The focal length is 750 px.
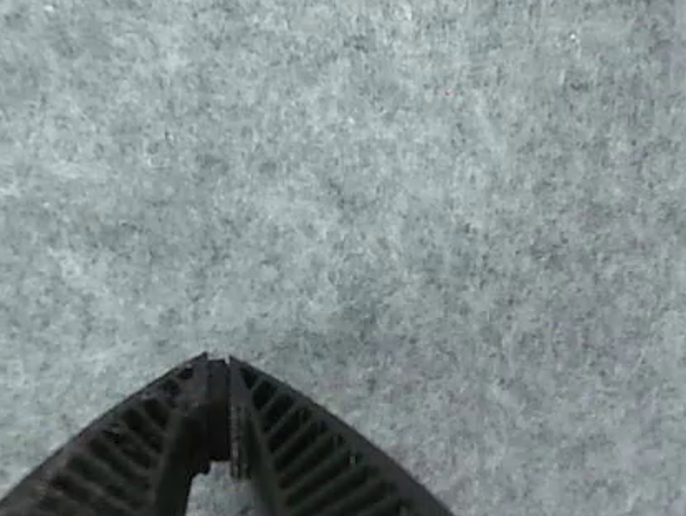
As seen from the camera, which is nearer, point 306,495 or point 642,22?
point 306,495

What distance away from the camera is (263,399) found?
12.8 cm

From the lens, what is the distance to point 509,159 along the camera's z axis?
159mm

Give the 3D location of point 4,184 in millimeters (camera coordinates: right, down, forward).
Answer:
(-67, -15, 144)

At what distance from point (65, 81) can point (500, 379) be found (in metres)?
0.106

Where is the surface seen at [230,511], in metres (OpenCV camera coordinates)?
(-0.023, 0.051, 0.150)

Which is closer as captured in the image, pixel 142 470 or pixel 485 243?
pixel 142 470

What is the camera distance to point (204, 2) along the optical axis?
0.495ft

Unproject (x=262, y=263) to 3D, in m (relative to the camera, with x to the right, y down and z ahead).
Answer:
(-0.016, 0.001, 0.151)

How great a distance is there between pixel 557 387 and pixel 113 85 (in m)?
0.109

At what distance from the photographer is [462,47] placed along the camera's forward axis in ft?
0.520

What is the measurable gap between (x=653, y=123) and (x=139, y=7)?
0.108 m

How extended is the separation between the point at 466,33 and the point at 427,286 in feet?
0.173

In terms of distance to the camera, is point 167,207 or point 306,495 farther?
point 167,207

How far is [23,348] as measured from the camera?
0.144 meters

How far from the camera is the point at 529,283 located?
0.521ft

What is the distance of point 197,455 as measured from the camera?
119 mm

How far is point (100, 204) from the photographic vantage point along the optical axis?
0.147 metres

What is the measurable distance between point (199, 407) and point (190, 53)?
0.073 metres

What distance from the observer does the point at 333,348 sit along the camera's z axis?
153 millimetres

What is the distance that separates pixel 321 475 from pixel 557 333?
0.237 feet
